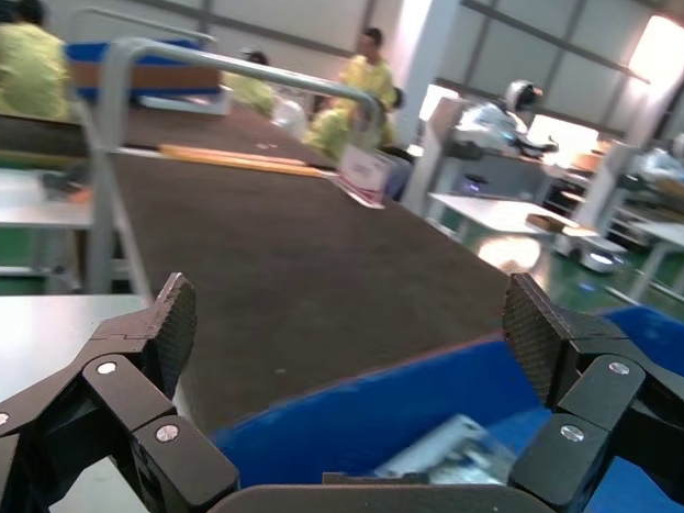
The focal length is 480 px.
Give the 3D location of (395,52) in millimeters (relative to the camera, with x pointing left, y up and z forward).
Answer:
(-411, 1586, 3743)

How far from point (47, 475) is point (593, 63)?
6368 millimetres

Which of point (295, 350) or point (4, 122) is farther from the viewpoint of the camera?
point (4, 122)

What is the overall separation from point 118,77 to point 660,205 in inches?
217.16

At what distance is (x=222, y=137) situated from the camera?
4.315 ft

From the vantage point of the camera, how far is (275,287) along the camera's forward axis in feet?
2.103

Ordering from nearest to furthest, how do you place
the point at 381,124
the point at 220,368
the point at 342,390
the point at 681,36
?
the point at 342,390 → the point at 220,368 → the point at 381,124 → the point at 681,36

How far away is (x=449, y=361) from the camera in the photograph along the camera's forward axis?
387 mm

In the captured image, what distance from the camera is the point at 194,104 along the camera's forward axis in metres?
1.515

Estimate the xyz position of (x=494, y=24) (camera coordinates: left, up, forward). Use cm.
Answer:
(-145.9, 222.9, 467.5)

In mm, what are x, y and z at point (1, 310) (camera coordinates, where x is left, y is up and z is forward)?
(610, -96, 819)

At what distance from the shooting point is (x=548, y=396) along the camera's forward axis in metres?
0.123

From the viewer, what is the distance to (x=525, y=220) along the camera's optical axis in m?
2.958

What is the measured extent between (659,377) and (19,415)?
0.414 ft

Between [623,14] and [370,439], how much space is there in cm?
634.4

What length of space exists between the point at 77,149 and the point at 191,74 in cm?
42.2

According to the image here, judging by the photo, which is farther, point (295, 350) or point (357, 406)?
point (295, 350)

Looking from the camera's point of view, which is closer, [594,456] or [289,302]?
[594,456]

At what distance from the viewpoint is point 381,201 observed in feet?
3.725

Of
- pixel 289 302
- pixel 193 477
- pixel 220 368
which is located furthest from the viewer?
pixel 289 302

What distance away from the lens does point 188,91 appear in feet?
4.866

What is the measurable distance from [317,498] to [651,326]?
2.003 feet

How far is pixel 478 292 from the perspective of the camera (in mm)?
796
